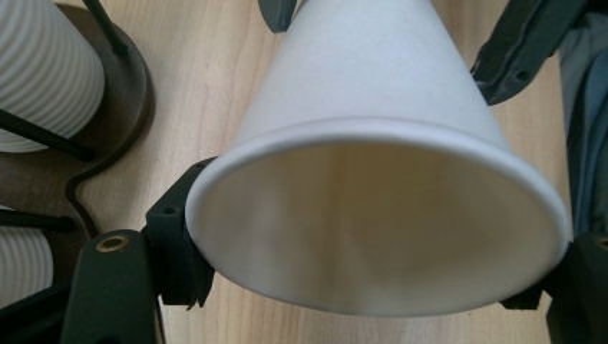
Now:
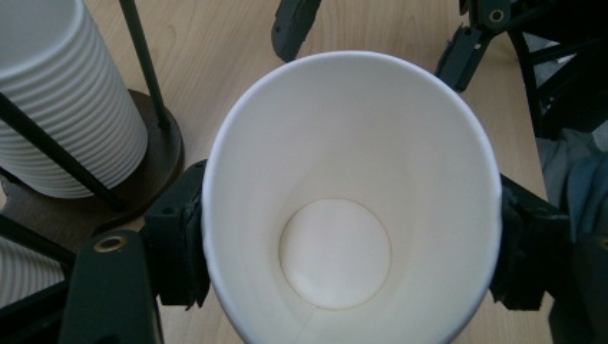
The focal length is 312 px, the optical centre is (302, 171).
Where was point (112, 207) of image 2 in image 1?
[79, 157]
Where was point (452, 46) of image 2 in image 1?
moved
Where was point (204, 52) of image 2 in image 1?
out of view
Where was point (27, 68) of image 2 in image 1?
out of view
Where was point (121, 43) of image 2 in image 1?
out of view
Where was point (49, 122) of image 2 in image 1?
out of view
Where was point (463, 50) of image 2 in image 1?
moved
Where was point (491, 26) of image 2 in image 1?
moved
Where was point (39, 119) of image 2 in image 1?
out of view
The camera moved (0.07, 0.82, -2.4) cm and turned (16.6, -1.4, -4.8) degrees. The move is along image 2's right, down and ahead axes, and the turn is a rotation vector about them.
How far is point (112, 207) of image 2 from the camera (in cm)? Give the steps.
In image 1: (79, 157)
Lens distortion: small
Without the rotation = (79, 157) rotated by (-16.6, 1.4, 4.8) degrees = (84, 230)
Parallax in x = 84 - 112 = -28 px
Pixels from centre = 84 - 302 = -218 px
Depth = (focal length * move right - pixels from centre * move ahead) / parallax = (312 * 0.07 - (-218) * (-2.4)) / (-28) = (21.84 - 523.2) / (-28) = -501.36 / (-28) = 17.9 cm
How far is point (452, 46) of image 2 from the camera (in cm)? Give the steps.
In image 1: it moved, so can't triangulate
Depth by eye ≈ 12.8 cm
